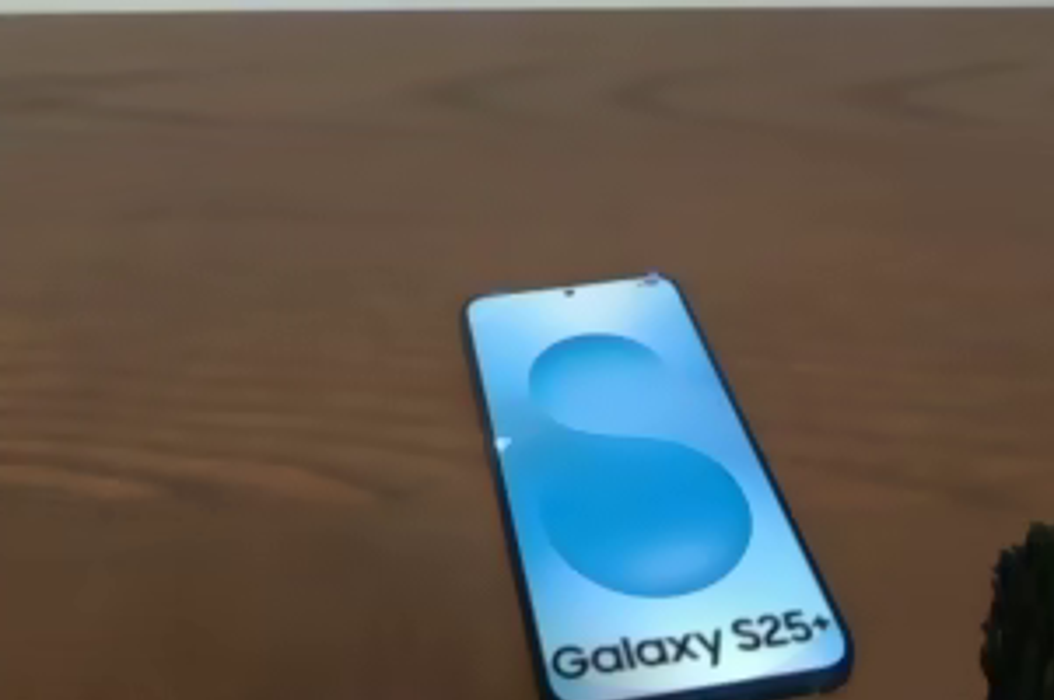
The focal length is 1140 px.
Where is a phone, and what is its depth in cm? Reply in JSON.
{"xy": [684, 617], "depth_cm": 27.6}
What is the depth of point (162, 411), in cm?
35.7
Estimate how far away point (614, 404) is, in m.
0.34
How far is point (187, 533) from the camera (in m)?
0.31
